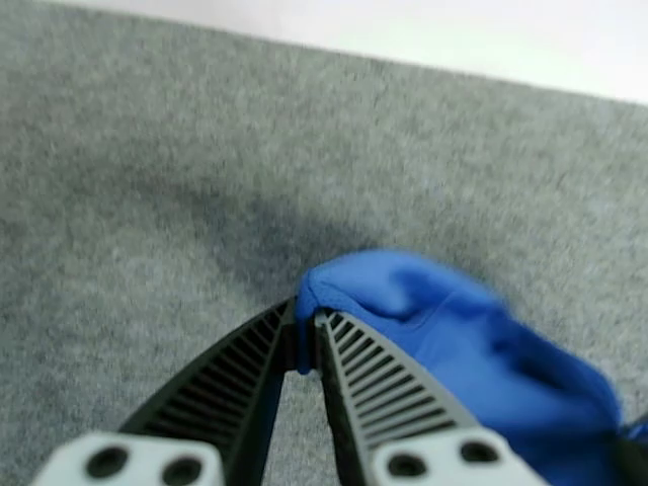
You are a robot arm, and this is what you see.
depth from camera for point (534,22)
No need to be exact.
35 cm

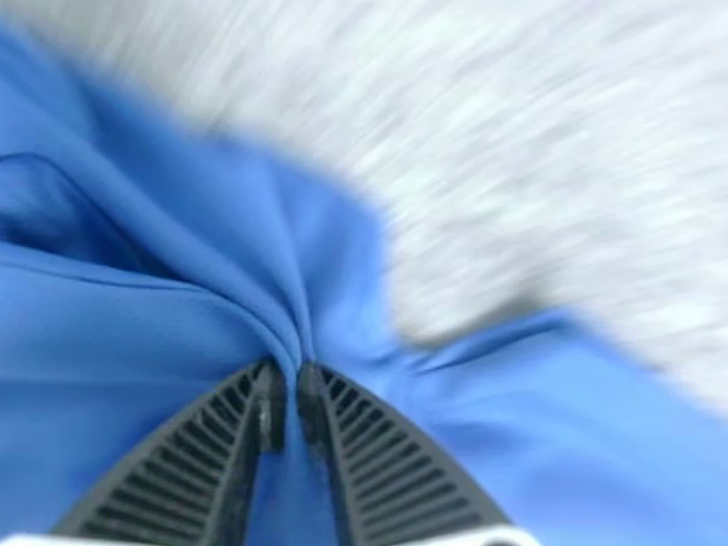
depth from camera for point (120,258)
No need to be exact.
14 cm

